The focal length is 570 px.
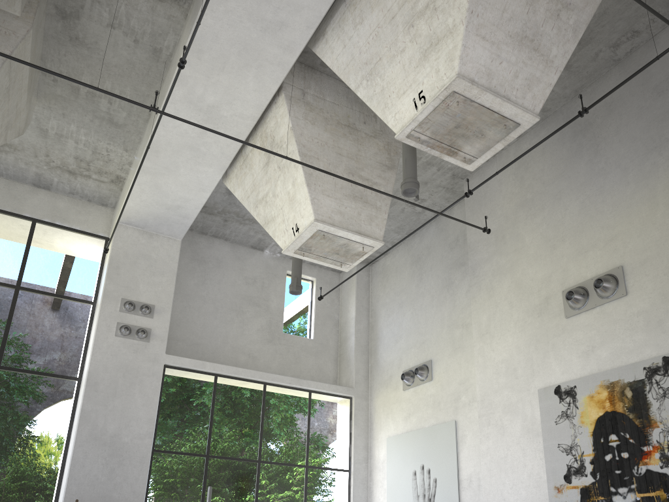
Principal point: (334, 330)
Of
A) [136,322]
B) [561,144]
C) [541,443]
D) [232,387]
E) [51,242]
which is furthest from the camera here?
[232,387]

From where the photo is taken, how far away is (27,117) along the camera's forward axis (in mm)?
8985

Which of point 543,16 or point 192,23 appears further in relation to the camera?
point 192,23

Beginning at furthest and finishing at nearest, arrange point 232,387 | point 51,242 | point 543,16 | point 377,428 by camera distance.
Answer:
point 232,387, point 51,242, point 377,428, point 543,16

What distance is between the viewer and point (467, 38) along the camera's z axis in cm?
575

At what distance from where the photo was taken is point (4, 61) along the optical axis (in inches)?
270

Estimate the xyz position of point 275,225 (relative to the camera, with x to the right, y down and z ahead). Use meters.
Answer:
(-0.95, -1.70, 9.24)

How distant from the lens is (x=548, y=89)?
6291 mm

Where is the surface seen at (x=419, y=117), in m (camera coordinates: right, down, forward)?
(0.95, -2.37, 6.36)

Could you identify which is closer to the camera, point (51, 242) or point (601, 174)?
point (601, 174)

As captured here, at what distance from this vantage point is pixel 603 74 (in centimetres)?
906

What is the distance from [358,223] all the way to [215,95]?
2.92 meters

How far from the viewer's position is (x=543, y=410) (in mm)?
8736

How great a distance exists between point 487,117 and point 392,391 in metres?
7.90

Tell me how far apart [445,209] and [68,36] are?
6441 millimetres

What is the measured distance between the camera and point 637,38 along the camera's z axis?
27.6ft

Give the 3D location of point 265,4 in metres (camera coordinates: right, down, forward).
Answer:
(-0.87, -4.11, 7.24)

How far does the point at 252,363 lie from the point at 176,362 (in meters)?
2.19

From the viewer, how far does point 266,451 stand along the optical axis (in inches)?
1220

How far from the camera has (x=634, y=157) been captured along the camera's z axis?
8.24 meters

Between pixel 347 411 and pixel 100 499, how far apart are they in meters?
25.2

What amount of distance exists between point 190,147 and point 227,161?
0.67m
